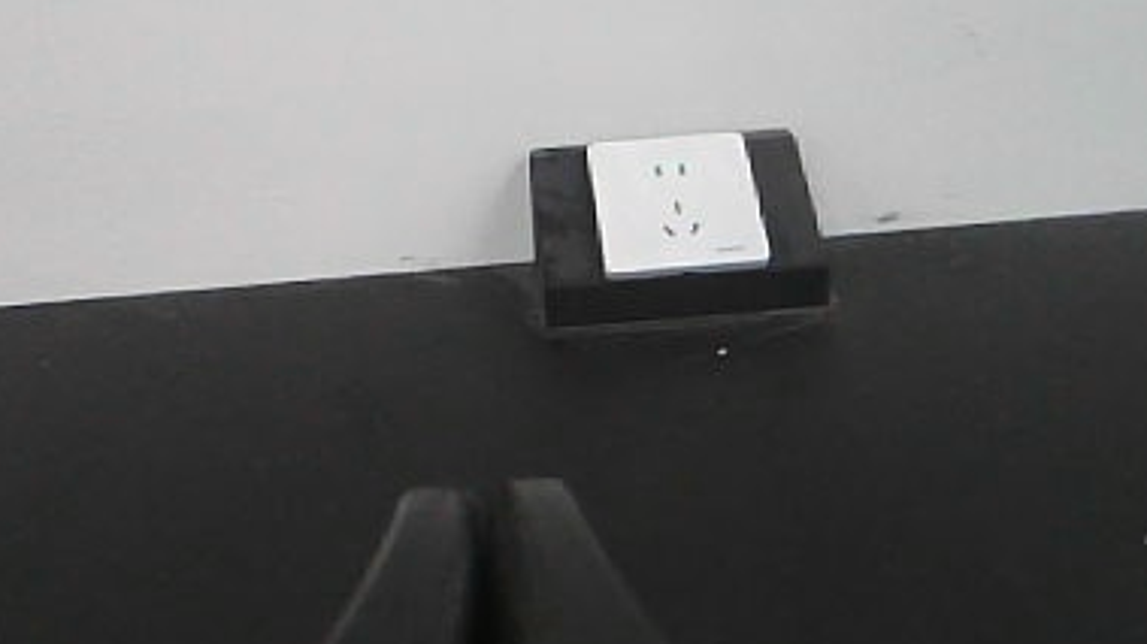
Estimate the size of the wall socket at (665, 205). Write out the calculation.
Actual size ≈ 8.5 cm
Edge pixels: (598, 212), (758, 196)
Size in the image = √((758 - 598)² + (212 - 196)²) = 161 px
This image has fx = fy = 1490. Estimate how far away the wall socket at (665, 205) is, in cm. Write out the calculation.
Distance = focal length × actual size / size in the image = 1490 × 8.5 / 161 = 78.7 cm
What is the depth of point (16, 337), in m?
0.793
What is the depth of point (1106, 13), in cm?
80.7
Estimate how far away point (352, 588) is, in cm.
56.7
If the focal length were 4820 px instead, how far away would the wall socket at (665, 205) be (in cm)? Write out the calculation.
Distance = focal length × actual size / size in the image = 4820 × 8.5 / 161 = 254.5 cm
